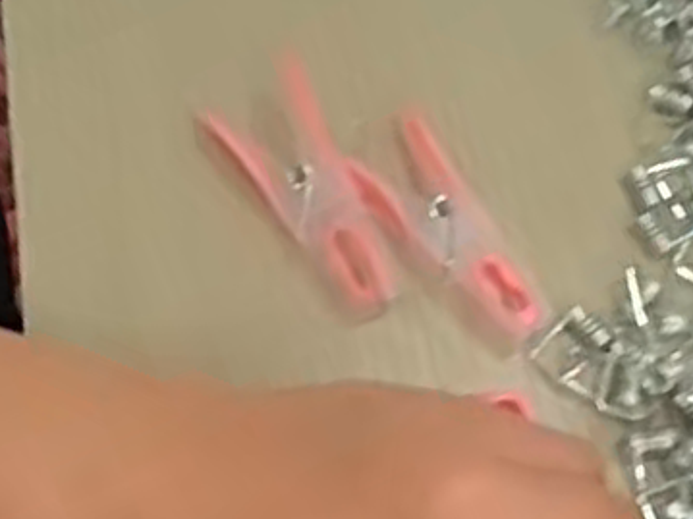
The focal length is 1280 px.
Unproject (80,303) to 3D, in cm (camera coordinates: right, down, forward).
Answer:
(-7.6, 1.2, 36.2)

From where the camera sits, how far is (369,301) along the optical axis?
0.362 m

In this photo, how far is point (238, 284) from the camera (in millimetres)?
365

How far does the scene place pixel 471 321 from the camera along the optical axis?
1.197 ft

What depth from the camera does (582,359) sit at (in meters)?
0.368

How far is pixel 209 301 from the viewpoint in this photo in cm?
36.5

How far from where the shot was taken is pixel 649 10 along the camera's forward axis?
42.1 cm

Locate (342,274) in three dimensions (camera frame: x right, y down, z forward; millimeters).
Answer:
(-1, 4, 363)

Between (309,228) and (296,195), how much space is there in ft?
0.034

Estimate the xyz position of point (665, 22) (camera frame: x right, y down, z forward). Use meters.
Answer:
(0.105, -0.078, 0.420)

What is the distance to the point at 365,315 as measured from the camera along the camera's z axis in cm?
36.3

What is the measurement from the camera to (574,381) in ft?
1.201

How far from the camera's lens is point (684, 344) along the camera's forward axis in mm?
373
